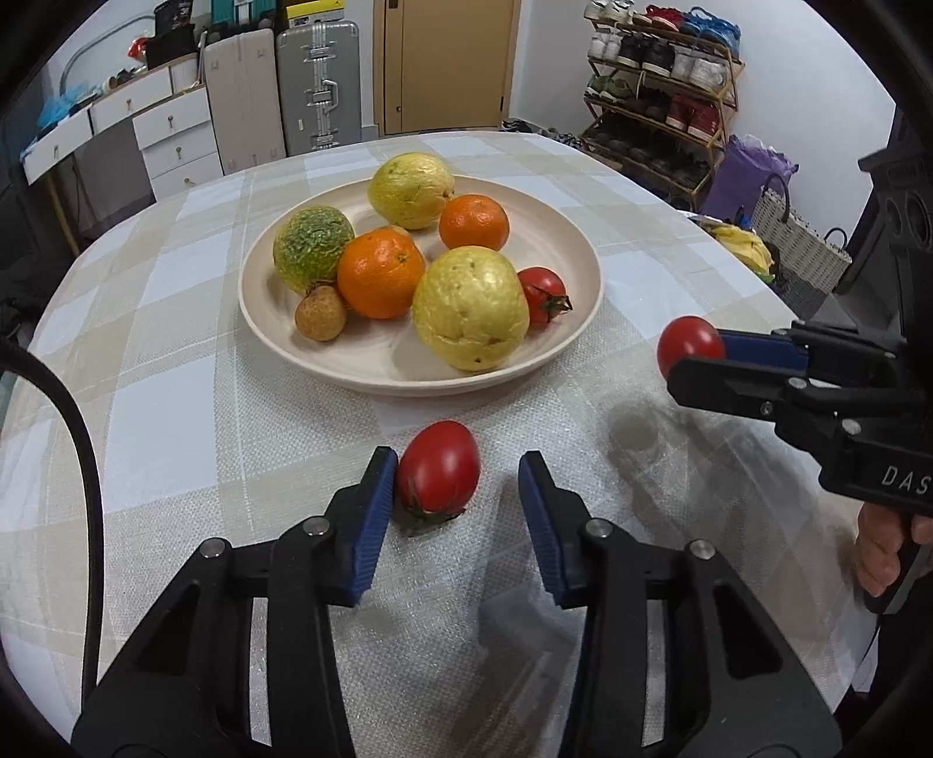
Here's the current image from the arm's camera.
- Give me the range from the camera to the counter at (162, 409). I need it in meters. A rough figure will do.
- 0.13 m from the camera.
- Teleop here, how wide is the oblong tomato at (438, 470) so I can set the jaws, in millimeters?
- Around 26 mm, I'd say.
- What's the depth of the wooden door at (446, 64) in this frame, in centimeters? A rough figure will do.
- Its depth is about 155 cm.
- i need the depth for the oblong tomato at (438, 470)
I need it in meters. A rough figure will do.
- I'd estimate 0.11 m.
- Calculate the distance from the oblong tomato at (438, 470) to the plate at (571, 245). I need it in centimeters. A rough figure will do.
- My estimate is 16 cm.
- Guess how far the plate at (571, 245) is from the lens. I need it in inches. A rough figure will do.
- Depth: 8 in.
